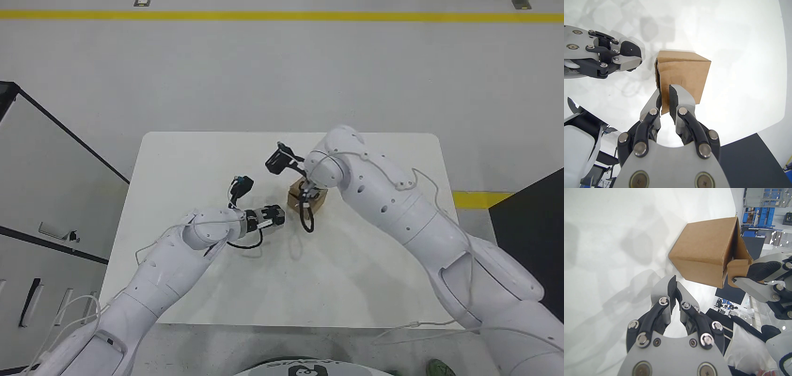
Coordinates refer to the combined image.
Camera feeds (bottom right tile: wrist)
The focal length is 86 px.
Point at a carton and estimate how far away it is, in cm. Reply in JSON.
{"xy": [706, 253], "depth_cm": 10.6}
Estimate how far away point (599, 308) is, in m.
0.09
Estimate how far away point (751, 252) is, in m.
0.83
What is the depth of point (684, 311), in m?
0.08
